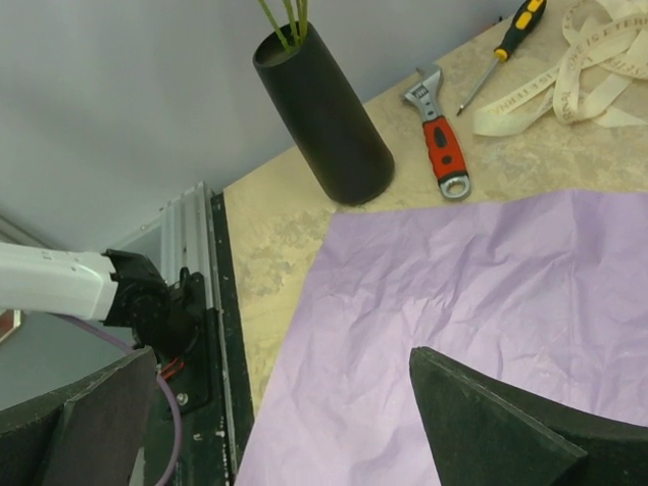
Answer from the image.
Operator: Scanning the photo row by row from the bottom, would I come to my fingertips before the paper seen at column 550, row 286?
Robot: yes
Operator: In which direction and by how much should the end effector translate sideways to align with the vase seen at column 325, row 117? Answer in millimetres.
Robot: right: 45 mm
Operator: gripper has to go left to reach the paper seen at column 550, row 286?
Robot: no
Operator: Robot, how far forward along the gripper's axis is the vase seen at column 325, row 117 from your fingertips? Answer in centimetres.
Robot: about 35.4 cm
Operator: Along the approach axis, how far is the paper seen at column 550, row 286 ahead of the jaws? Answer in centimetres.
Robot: about 17.6 cm
